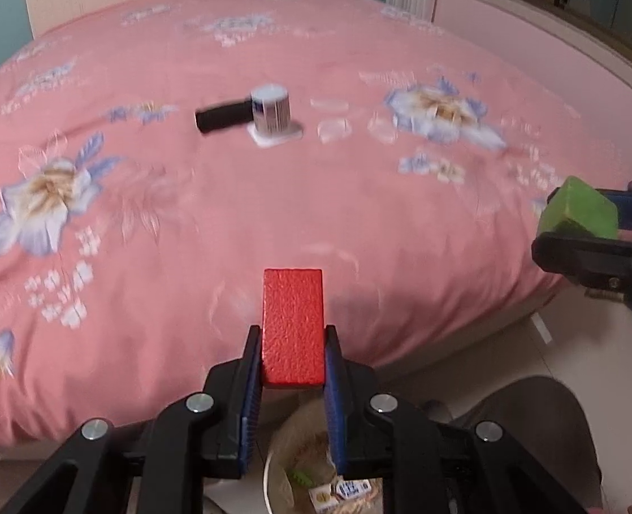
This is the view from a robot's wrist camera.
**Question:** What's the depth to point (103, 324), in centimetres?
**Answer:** 24.3 cm

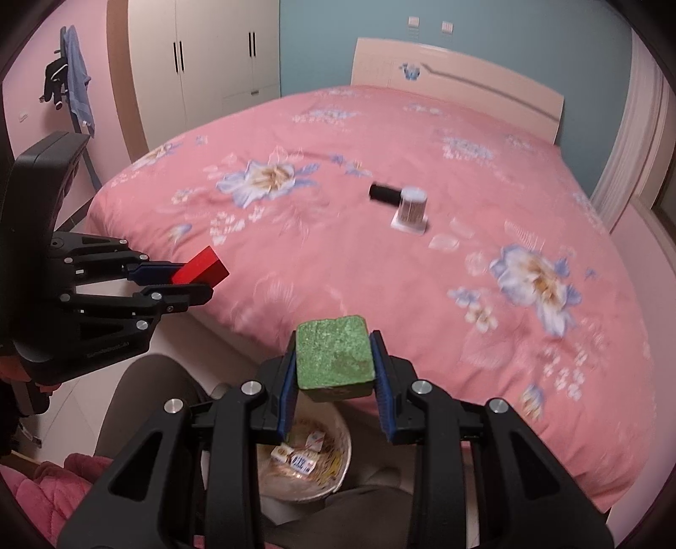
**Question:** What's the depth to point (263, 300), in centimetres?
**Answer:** 31.7 cm

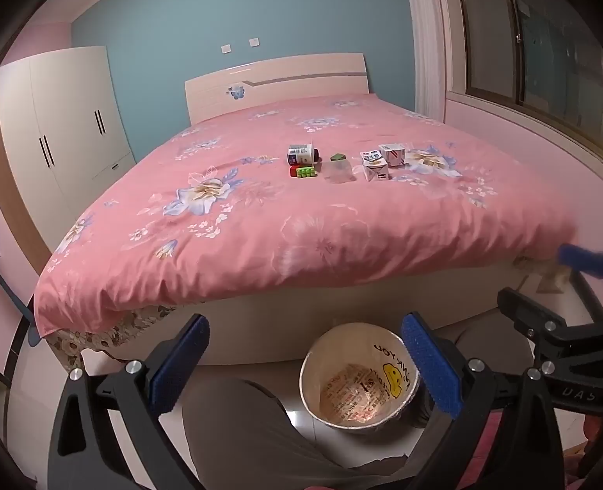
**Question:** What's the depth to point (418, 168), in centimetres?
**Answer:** 52.2 cm

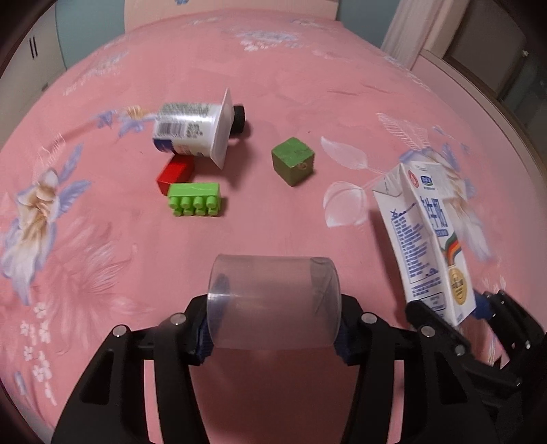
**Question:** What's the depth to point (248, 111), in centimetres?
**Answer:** 24.3 cm

